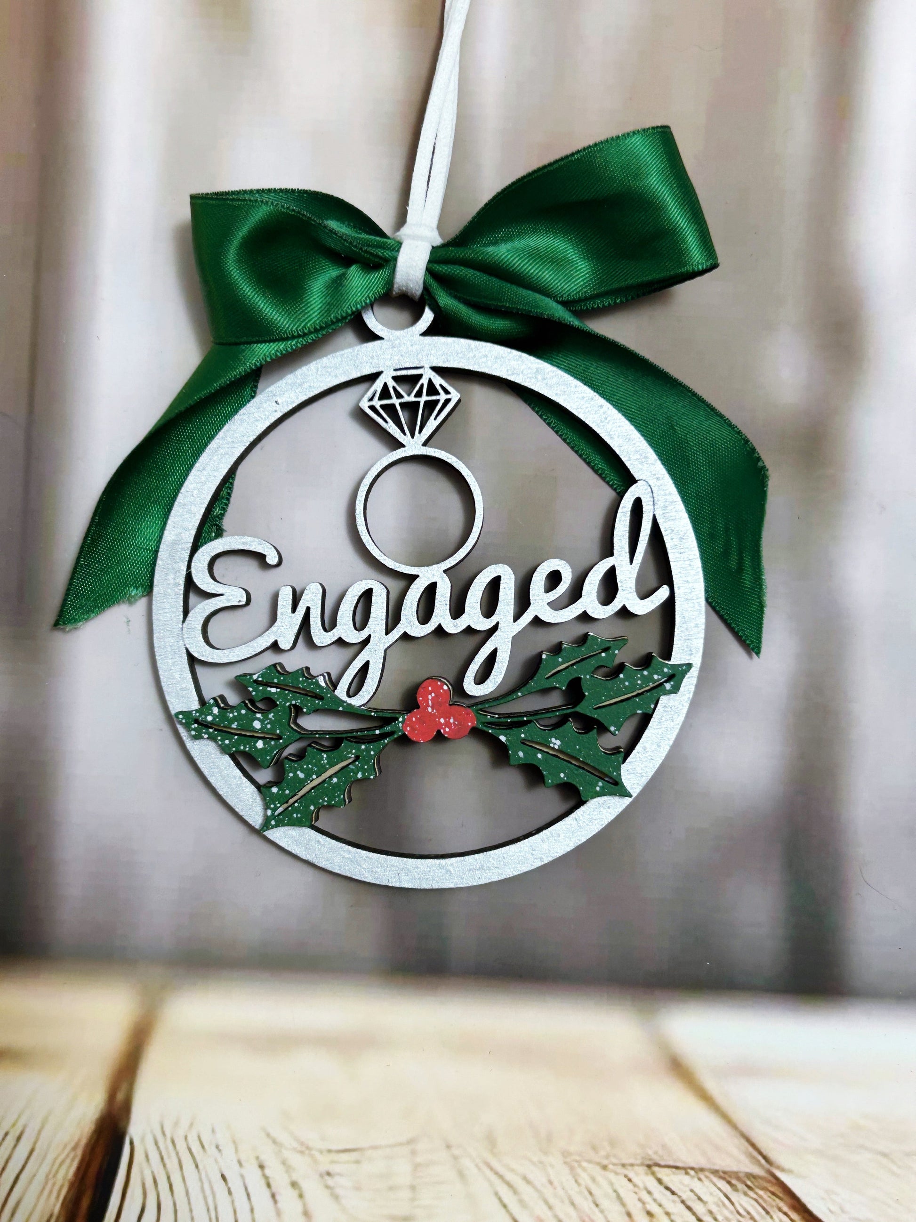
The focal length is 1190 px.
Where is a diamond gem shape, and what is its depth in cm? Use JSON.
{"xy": [411, 403], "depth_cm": 20.0}
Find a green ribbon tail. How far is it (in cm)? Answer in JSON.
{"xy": [685, 457], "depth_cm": 19.9}
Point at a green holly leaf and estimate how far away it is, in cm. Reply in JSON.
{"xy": [268, 714], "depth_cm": 19.4}
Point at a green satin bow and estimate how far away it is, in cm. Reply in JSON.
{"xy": [481, 298], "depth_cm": 19.5}
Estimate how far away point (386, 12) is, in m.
0.204
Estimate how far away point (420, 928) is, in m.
0.199
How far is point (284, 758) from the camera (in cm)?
19.5
